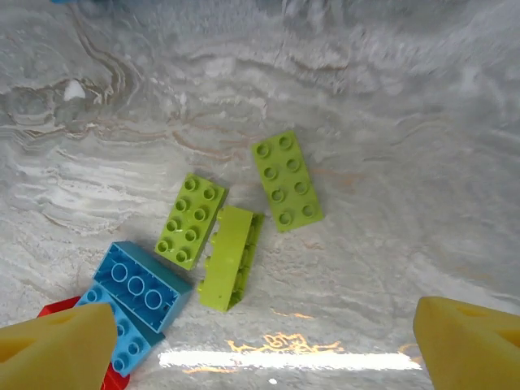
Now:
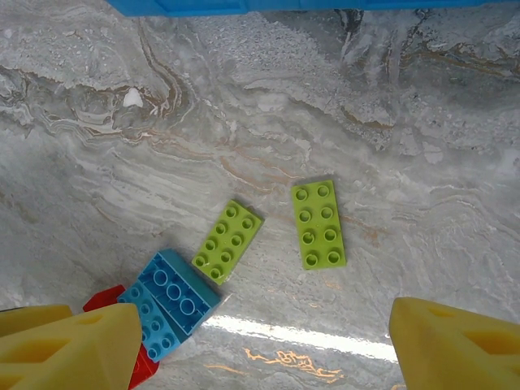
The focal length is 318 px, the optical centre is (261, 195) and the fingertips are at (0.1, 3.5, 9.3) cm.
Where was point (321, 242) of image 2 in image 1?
[293, 197]
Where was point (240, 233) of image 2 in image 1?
[203, 206]
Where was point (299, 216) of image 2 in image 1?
[264, 174]
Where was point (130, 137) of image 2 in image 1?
[74, 131]
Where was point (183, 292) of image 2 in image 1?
[147, 285]
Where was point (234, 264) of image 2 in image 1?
[201, 243]
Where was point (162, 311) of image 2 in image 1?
[125, 311]
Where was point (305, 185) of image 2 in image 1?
[266, 141]
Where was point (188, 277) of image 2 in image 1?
[151, 266]
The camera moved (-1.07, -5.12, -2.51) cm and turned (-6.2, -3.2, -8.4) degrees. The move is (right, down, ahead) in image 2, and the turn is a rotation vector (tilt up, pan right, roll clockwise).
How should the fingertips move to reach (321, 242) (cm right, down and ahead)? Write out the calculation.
Match in image 1: (293, 197)
Lens distortion: small
With the camera's turn undone = (293, 197) rotated by (6.2, 3.2, 8.4) degrees = (313, 169)
Shift in y = 169 - 242 = -73 px
Pixels from centre = 169 - 195 = -26 px
Depth = (focal length * move down - pixels from centre * move ahead) / shift = (318 * (-5.12) - (-26) * (-2.51)) / (-73) = (-1628.16 - 65.26) / (-73) = -1693.42 / (-73) = 23.2 cm
Right of the camera = (x - centre x) * depth / focal length = (321 - 261) * 23.2 / 318 = 4.4 cm
Down from the camera = (y - centre y) * depth / focal length = (242 - 195) * 23.2 / 318 = 3.4 cm
Offset = (right, down, depth) - fingertips = (4.4, 3.4, 23.2) - (0.1, 3.5, 9.3) = (4.3, -0.1, 13.9) cm
Between the fingers? no
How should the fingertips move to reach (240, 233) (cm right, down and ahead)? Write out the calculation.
Match in image 1: (203, 206)
Lens distortion: small
With the camera's turn undone = (203, 206) rotated by (6.2, 3.2, 8.4) degrees = (223, 164)
Shift in y = 164 - 233 = -69 px
Pixels from centre = 164 - 195 = -31 px
Depth = (focal length * move down - pixels from centre * move ahead) / shift = (318 * (-5.12) - (-31) * (-2.51)) / (-69) = (-1628.16 - 77.81) / (-69) = -1705.97 / (-69) = 24.7 cm
Right of the camera = (x - centre x) * depth / focal length = (240 - 261) * 24.7 / 318 = -1.6 cm
Down from the camera = (y - centre y) * depth / focal length = (233 - 195) * 24.7 / 318 = 3.0 cm
Offset = (right, down, depth) - fingertips = (-1.6, 3.0, 24.7) - (0.1, 3.5, 9.3) = (-1.7, -0.5, 15.4) cm
Between the fingers? no
